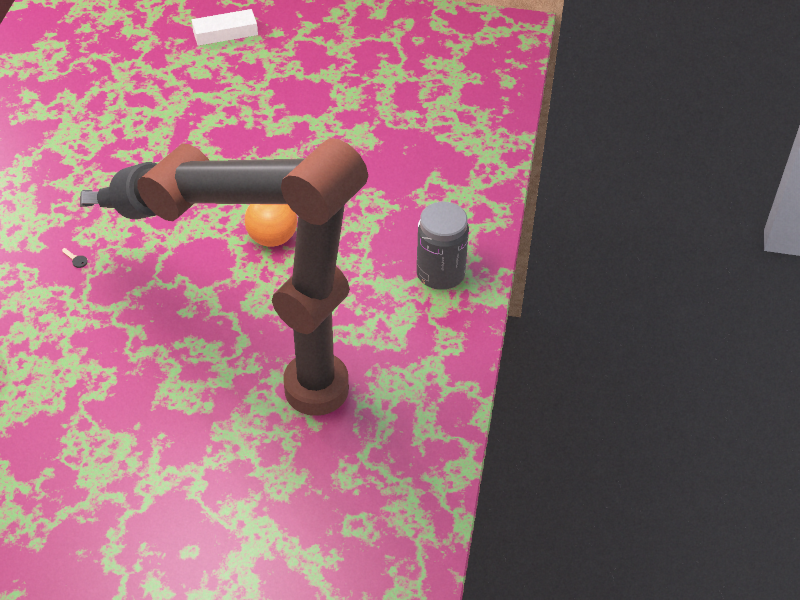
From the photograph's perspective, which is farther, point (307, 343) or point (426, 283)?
point (426, 283)

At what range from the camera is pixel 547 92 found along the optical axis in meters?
2.367

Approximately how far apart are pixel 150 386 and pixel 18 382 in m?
0.176

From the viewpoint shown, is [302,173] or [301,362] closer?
[302,173]

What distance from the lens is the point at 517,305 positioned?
2841mm

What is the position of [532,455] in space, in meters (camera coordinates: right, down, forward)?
(0.272, 0.319, 2.638)

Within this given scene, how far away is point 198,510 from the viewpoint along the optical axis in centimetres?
159.0

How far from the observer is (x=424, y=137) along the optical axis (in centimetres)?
202.4

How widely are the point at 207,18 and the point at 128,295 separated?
59.1 centimetres

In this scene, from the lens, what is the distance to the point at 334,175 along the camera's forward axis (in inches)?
53.26

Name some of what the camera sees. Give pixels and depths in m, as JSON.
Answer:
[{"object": "jar", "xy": [442, 245], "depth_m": 1.746}]

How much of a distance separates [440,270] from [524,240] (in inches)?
36.24

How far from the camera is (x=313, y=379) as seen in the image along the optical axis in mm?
1647

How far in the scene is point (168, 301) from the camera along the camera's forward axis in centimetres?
180.3

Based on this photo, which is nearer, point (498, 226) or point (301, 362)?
point (301, 362)

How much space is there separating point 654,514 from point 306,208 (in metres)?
1.426

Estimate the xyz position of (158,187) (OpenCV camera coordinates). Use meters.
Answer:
(-0.283, -0.132, 1.506)

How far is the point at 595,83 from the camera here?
3.381m
